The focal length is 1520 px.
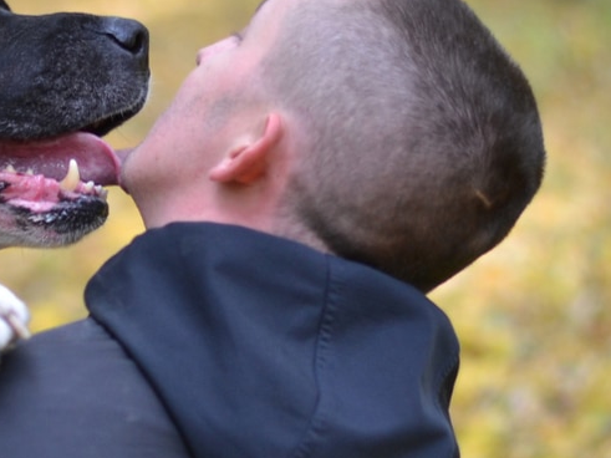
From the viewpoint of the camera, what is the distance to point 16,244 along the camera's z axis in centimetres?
261

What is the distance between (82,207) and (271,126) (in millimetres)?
762

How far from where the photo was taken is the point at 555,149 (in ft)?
31.8

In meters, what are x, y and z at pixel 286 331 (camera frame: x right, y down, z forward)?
(-0.02, 0.12, 1.71)

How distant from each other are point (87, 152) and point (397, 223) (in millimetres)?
1042

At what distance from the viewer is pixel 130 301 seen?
1809mm

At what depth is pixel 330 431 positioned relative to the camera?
5.32 ft

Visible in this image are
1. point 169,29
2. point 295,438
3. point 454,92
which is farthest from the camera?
point 169,29

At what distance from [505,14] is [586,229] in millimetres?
6518

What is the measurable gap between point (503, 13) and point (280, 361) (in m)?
12.9

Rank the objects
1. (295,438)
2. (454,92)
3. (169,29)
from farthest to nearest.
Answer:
(169,29), (454,92), (295,438)

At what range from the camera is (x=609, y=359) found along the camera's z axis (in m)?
6.34

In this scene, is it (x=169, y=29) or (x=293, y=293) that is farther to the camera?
(x=169, y=29)

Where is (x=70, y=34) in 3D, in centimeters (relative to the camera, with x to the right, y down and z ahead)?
(-44, -37, 286)

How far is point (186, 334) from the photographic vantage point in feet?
5.71

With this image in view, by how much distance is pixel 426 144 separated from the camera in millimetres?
1918

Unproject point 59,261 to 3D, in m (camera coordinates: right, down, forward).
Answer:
(-1.33, 0.18, 8.16)

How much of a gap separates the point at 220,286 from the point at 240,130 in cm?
35

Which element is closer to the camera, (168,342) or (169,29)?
(168,342)

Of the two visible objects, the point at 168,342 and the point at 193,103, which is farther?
the point at 193,103

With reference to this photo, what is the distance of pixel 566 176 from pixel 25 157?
6500 millimetres

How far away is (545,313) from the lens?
22.8 feet

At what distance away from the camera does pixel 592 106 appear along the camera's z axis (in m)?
10.7
